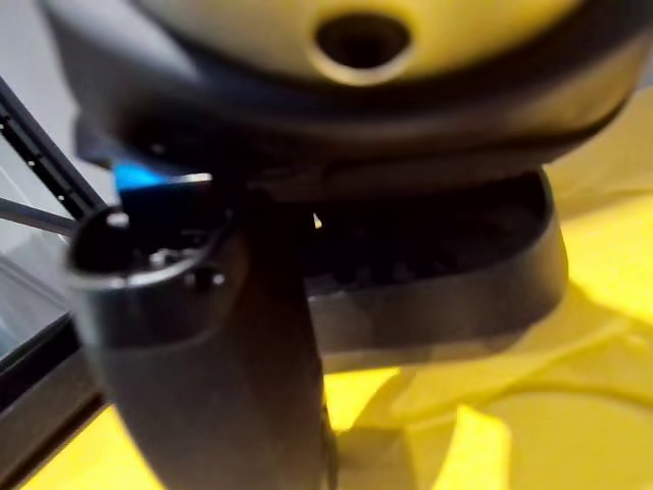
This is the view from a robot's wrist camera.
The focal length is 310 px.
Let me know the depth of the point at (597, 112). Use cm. Looking through the camera, the point at (597, 112) is about 6.4 cm away.
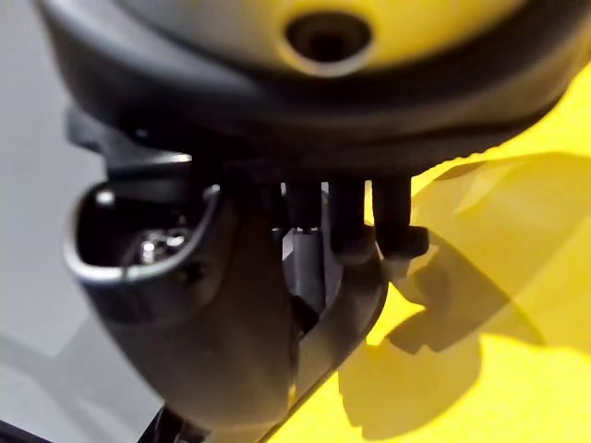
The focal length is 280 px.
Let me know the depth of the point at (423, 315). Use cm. Looking through the camera, the point at (423, 315) is about 14.2 cm away.
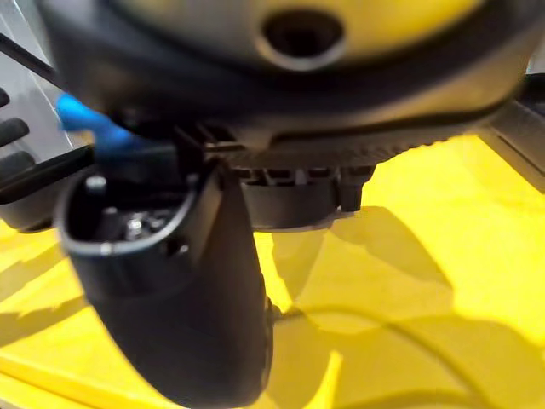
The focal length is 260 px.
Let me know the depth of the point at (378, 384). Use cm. Looking through the camera, the point at (378, 384) is about 11.8 cm away.
